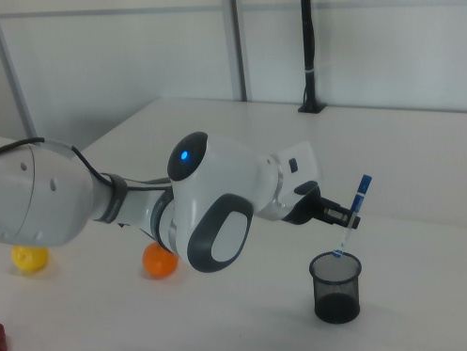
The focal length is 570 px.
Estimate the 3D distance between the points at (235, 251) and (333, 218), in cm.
21.7
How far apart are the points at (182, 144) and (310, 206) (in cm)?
21.7
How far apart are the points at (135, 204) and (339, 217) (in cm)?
29.9
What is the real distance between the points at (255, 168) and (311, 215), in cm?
14.4
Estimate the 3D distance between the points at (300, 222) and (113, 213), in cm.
27.3
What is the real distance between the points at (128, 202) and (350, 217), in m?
0.33
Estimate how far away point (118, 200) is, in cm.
76.2
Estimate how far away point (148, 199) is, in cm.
79.6
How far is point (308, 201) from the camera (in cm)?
82.2
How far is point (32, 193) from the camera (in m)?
0.58
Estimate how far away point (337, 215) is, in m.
0.85
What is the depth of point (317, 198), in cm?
83.3
